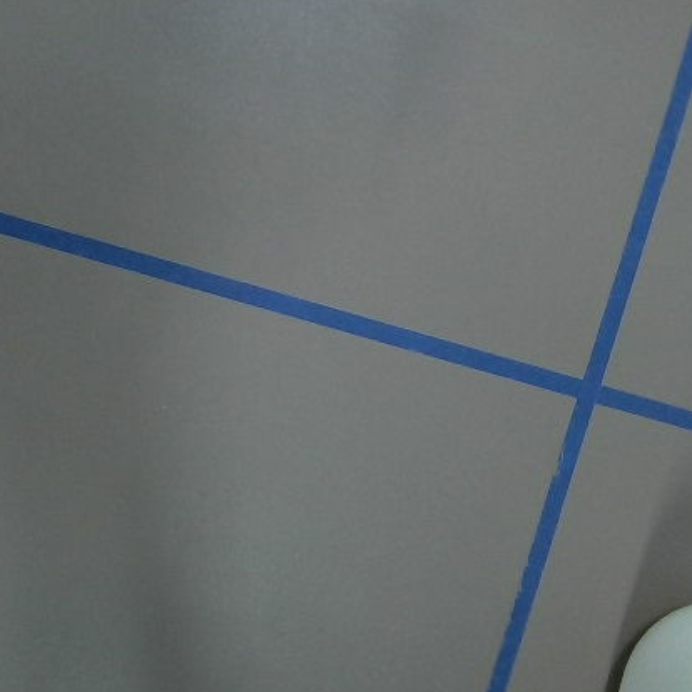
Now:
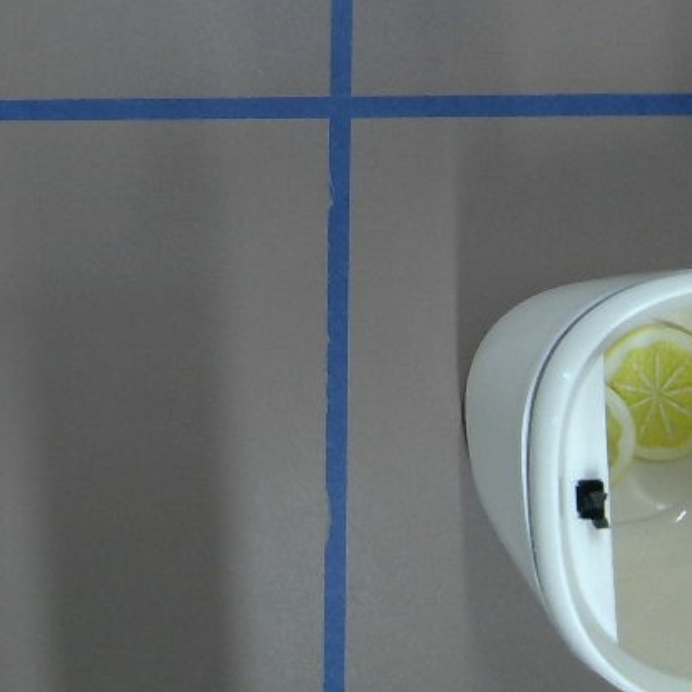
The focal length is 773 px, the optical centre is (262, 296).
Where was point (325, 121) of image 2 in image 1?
[572, 399]
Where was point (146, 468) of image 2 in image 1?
[328, 664]
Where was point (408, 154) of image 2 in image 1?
[633, 448]
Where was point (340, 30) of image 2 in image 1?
[609, 325]
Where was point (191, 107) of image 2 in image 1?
[463, 354]
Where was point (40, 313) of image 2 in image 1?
[272, 502]
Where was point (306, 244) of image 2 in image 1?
[526, 503]
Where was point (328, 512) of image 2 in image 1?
out of view
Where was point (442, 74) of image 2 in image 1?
[680, 388]
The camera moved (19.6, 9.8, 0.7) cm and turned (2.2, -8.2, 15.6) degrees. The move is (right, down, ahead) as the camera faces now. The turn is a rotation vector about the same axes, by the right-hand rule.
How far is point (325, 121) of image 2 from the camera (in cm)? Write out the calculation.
Same point in image 1: (572, 399)
Lens distortion: small
With the camera's turn undone = (572, 399) rotated by (-2.2, 8.2, -15.6) degrees = (732, 328)
Shift in x = 732 - 325 = 407 px
Pixels from centre = 732 - 262 = 470 px
Depth = (focal length × move right - pixels from centre × move ahead) / shift = (773 × 19.6 - 470 × 0.7) / 407 = (15150.8 - 329) / 407 = 14821.8 / 407 = 36.4 cm
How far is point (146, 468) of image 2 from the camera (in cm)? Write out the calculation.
Same point in image 1: (328, 664)
Lens distortion: small
With the camera's turn undone = (328, 664) rotated by (-2.2, 8.2, -15.6) degrees = (550, 665)
Shift in x = 550 - 146 = 404 px
Pixels from centre = 550 - 262 = 288 px
Depth = (focal length × move right - pixels from centre × move ahead) / shift = (773 × 19.6 - 288 × 0.7) / 404 = (15150.8 - 201.6) / 404 = 14949.2 / 404 = 37.0 cm
